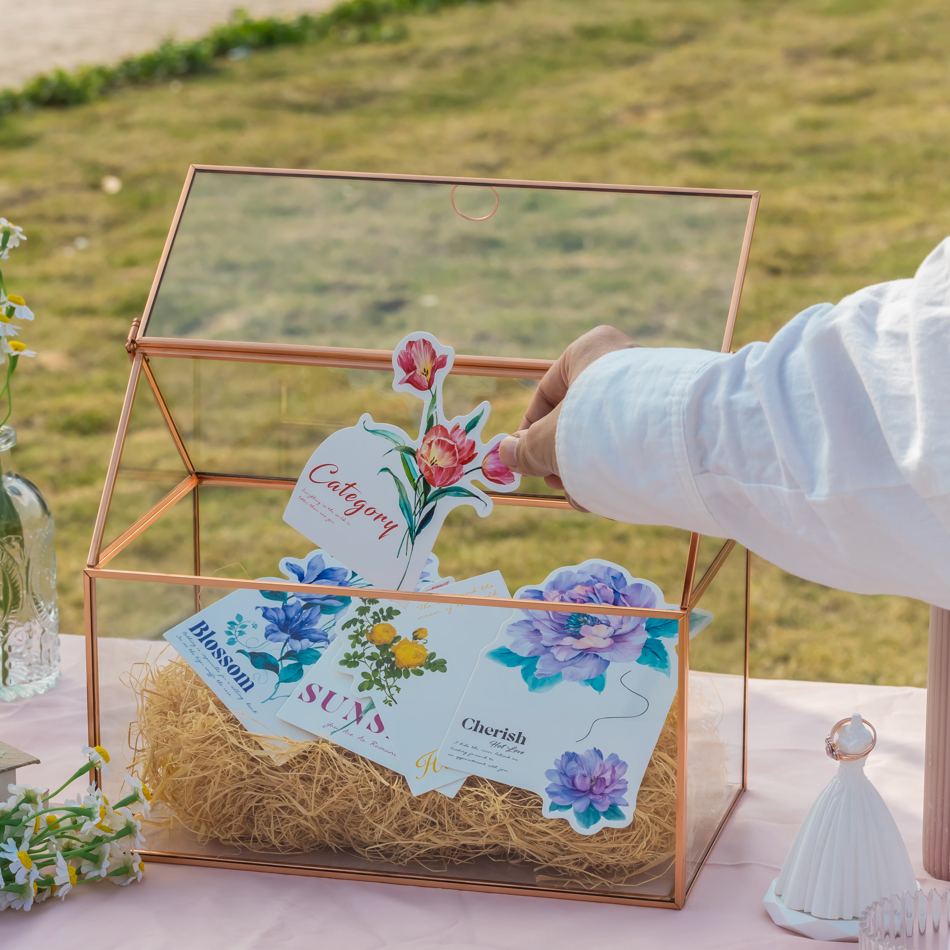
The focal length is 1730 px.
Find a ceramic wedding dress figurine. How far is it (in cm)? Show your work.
Pixel: (843, 843)
Edges: (825, 938), (859, 715)
Span in the image = sqrt((859 - 825)^2 + (938 - 715)^2) = 226 px
Physical span: about 9.0 cm
Distance from the camera = focal length * physical span / span in the image = 1730 * 9.0 / 226 = 68.9 cm
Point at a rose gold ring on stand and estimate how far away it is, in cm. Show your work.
Pixel: (843, 754)
Edges: (825, 748), (877, 735)
Span in the image = sqrt((877 - 825)^2 + (748 - 735)^2) = 54 px
Physical span: about 2.2 cm
Distance from the camera = focal length * physical span / span in the image = 1730 * 2.2 / 54 = 70.5 cm
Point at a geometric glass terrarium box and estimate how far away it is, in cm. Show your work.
Pixel: (307, 377)
Edges: (387, 879), (409, 178)
Span in the image = sqrt((409 - 387)^2 + (879 - 178)^2) = 701 px
Physical span: about 33.9 cm
Distance from the camera = focal length * physical span / span in the image = 1730 * 33.9 / 701 = 83.7 cm
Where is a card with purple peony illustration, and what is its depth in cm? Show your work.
Pixel: (572, 695)
Edges: (528, 788), (631, 576)
Span in the image = sqrt((631 - 528)^2 + (788 - 576)^2) = 236 px
Physical span: about 9.9 cm
Distance from the camera = focal length * physical span / span in the image = 1730 * 9.9 / 236 = 72.6 cm
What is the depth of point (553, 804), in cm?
71.9
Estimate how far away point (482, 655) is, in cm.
73.4
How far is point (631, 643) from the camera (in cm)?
71.7
